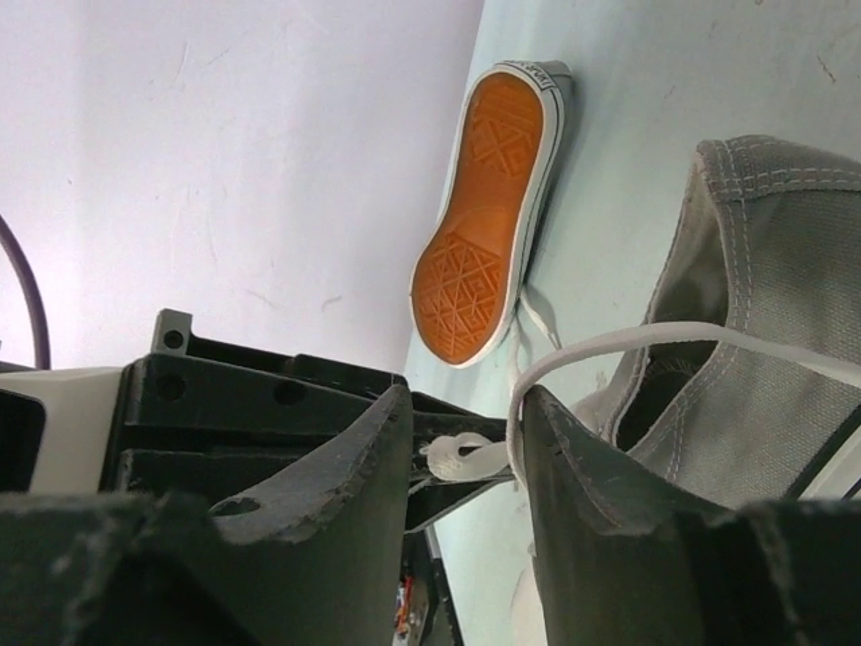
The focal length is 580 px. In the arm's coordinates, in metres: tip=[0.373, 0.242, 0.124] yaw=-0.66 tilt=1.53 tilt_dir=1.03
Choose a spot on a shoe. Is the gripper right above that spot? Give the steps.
Shoe: pixel (841, 272)
Where the gripper would land: (718, 428)
Gap right in the picture ≈ 0.056 m
Gap up in the picture ≈ 0.017 m
Picture right, in the arm's axes = (cos(yaw), sin(yaw)) = (cos(-0.66), sin(-0.66)) = (0.790, -0.613)
Picture up, in the arm's axes = (-sin(yaw), cos(yaw)) = (0.613, 0.790)
Move = gap right × picture right + gap up × picture up = 0.056 × (0.790, -0.613) + 0.017 × (0.613, 0.790) = (0.055, -0.021) m
Target = tip + move = (0.373, 0.242) + (0.055, -0.021) = (0.428, 0.221) m
Length of the move = √(0.055² + (-0.021)²) = 0.059 m
Lined up (within 0.02 m)? 0.059 ≥ 0.02, so no
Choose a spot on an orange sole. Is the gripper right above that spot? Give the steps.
Orange sole: pixel (460, 281)
Where the gripper would land: (718, 428)
Gap right in the picture ≈ -0.209 m
Gap up in the picture ≈ 0.196 m
Picture right, in the arm's axes = (cos(yaw), sin(yaw)) = (cos(-0.66), sin(-0.66)) = (0.790, -0.613)
Picture up, in the arm's axes = (-sin(yaw), cos(yaw)) = (0.613, 0.790)
Move = gap right × picture right + gap up × picture up = -0.209 × (0.790, -0.613) + 0.196 × (0.613, 0.790) = (-0.045, 0.283) m
Target = tip + move = (0.373, 0.242) + (-0.045, 0.283) = (0.328, 0.525) m
Length of the move = √((-0.045)² + 0.283²) = 0.287 m
Lined up (within 0.02 m)? 0.287 ≥ 0.02, so no
